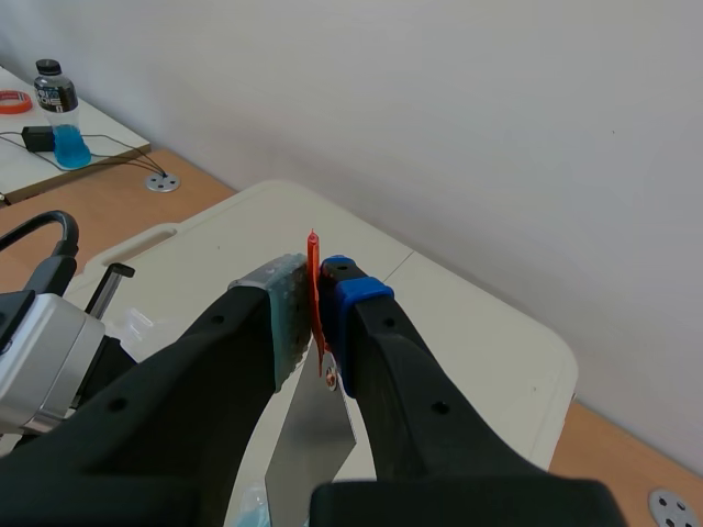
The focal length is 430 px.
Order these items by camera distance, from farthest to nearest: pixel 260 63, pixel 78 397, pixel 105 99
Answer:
pixel 105 99, pixel 260 63, pixel 78 397

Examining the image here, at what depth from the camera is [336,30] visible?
0.679 metres

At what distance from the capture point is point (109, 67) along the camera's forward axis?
1.046 meters

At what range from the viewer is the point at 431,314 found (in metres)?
0.568

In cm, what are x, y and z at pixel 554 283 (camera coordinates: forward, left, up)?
(70.6, -32.3, -3.7)

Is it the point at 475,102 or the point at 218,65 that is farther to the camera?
the point at 218,65

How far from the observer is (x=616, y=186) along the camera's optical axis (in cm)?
57.9

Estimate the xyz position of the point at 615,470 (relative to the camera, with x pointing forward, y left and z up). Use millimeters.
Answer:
(717, -436, -354)

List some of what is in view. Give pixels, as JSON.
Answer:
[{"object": "orange handle", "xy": [316, 302]}]

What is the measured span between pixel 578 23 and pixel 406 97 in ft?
0.827

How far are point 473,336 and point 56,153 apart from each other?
38.22 inches

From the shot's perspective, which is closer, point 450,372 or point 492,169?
point 450,372

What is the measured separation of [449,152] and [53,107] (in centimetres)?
80.2

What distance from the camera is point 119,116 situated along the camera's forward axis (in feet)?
3.722

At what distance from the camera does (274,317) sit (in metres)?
0.103

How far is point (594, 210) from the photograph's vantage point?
61.1cm

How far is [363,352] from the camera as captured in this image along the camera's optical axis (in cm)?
9.2

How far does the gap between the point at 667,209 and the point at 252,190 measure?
591mm
